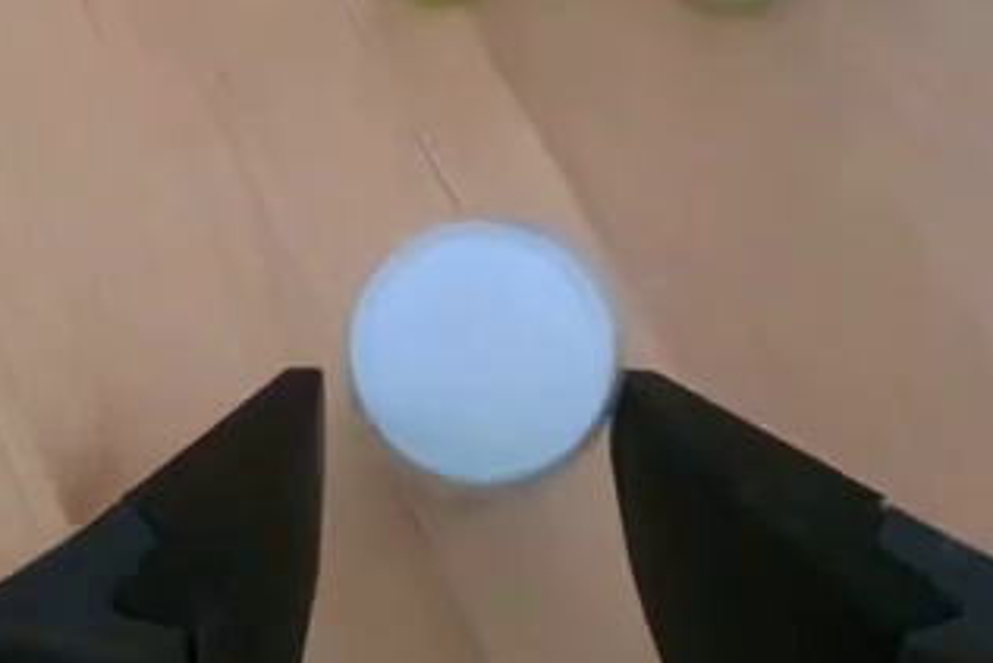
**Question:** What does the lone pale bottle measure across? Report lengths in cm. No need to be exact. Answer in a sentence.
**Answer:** The physical width of the lone pale bottle comes out to 3 cm.

